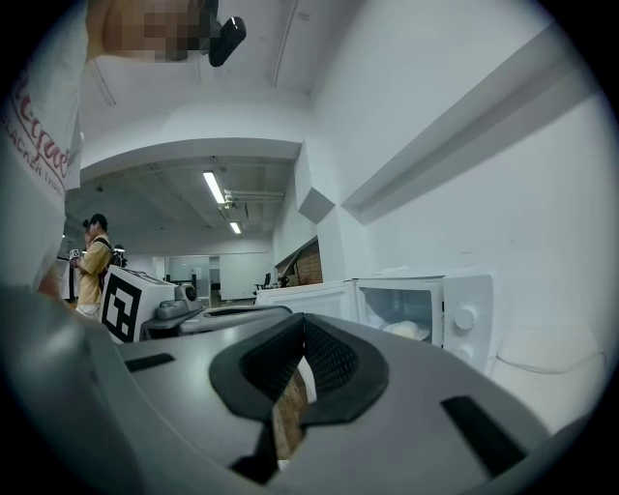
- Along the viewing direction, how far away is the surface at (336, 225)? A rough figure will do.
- Maybe 98 cm.
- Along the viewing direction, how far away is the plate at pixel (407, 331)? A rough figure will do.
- Maybe 36 cm.
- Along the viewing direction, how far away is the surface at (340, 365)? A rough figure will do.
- Maybe 6 cm.
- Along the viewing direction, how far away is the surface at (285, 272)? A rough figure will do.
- Maybe 135 cm.
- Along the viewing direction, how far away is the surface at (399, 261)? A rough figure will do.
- Maybe 70 cm.
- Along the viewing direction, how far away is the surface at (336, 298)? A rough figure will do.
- Maybe 51 cm.
